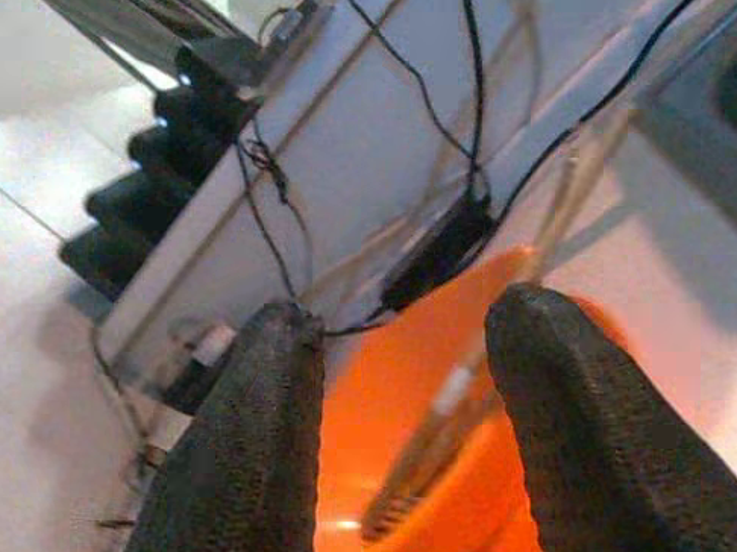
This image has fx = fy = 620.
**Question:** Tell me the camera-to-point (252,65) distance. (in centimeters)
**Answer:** 53.1

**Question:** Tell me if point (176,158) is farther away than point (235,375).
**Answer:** yes

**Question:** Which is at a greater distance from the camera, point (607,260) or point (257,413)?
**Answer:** point (607,260)

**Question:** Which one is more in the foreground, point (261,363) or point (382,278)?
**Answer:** point (261,363)

